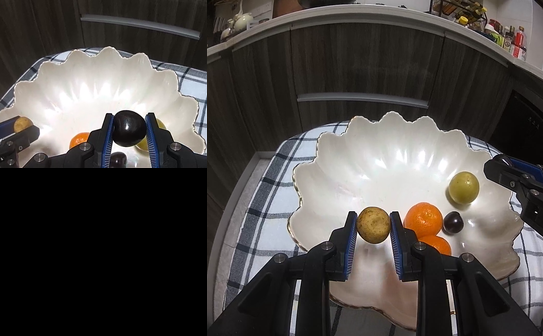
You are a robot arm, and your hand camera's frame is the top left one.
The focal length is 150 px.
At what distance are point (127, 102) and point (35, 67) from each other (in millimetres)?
246

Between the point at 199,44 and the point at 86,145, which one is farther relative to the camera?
the point at 199,44

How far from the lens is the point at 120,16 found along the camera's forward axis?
0.644 meters

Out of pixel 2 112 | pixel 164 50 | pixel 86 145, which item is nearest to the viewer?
pixel 86 145

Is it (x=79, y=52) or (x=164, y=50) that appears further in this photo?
(x=164, y=50)

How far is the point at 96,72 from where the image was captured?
0.923 feet

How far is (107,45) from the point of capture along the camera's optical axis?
31.10 inches

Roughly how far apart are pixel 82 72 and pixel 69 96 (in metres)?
0.049

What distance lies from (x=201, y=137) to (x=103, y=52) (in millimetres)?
210

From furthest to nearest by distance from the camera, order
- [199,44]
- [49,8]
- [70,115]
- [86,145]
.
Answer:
[49,8] → [199,44] → [70,115] → [86,145]

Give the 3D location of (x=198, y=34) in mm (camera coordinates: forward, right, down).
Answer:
(523, 389, -206)

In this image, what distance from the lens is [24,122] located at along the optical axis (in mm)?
161

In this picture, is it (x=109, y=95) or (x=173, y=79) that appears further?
(x=109, y=95)

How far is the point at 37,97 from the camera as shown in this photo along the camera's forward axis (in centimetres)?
25.3

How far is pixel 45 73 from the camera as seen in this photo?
262 mm

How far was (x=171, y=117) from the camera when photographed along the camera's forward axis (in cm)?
20.3

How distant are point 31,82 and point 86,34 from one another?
0.617m

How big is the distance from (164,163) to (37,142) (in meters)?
0.212

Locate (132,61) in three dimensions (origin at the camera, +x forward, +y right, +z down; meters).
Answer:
(0.260, 0.049, -0.039)

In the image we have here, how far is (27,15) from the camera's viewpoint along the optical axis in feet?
2.679

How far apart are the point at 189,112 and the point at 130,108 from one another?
0.103m

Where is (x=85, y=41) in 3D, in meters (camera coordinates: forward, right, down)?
(0.839, -0.105, -0.239)

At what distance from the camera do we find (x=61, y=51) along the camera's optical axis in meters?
1.001
